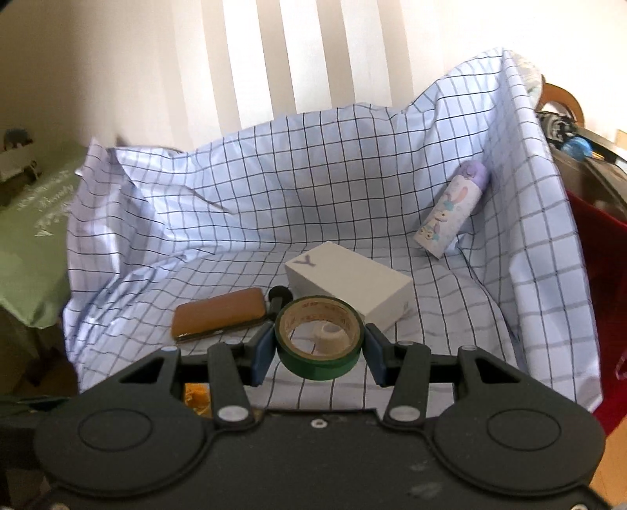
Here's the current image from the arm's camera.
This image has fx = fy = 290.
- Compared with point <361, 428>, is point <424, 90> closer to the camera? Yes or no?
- No.
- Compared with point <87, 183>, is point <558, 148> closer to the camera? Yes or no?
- Yes.
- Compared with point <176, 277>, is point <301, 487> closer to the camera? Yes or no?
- Yes.
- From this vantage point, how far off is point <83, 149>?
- Its depth is about 57.7 cm.
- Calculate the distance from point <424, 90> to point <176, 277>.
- About 64.5 cm apart.
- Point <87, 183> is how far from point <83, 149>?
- They're about 26.0 cm apart.
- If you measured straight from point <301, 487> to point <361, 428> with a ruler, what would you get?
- Roughly 1.9 cm.
